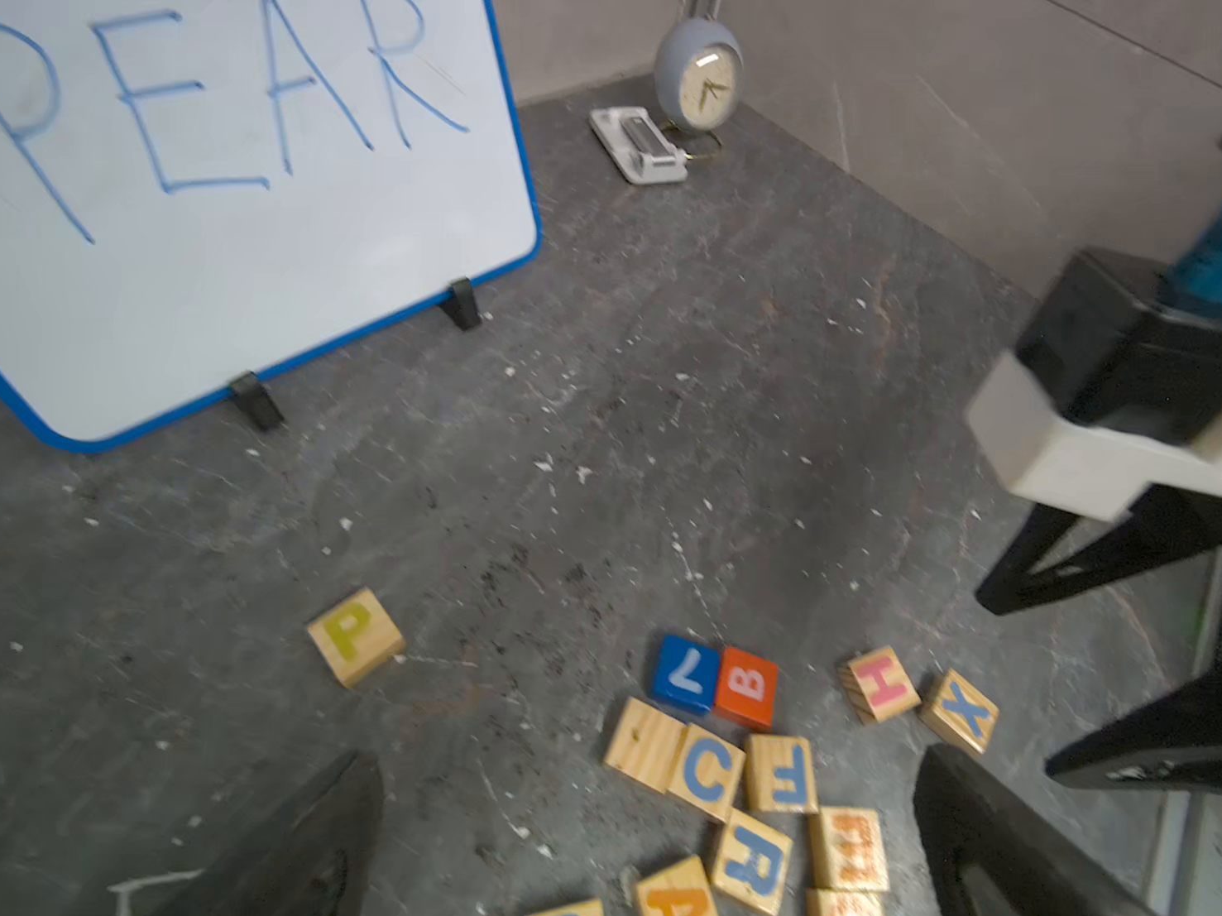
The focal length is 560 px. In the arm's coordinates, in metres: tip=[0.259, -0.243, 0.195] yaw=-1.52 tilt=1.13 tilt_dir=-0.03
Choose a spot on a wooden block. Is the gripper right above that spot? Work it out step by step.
Wooden block: pixel (356, 635)
Going straight down, the gripper lands at: (576, 872)
Offset right in the picture ≈ -0.109 m
Offset up in the picture ≈ 0.083 m
Picture right, in the arm's axes = (cos(yaw), sin(yaw)) = (cos(-1.52), sin(-1.52)) = (0.051, -0.999)
Picture up, in the arm's axes = (-sin(yaw), cos(yaw)) = (0.999, 0.051)
Move = offset right * picture right + offset up * picture up = -0.109 * (0.051, -0.999) + 0.083 * (0.999, 0.051) = (0.077, 0.113) m
Target = tip + move = (0.259, -0.243) + (0.077, 0.113) = (0.336, -0.130) m
Distance to move = sqrt(0.077^2 + 0.113^2) = 0.137 m
Lined up (within 0.02 m)? 0.137 >= 0.02, so no
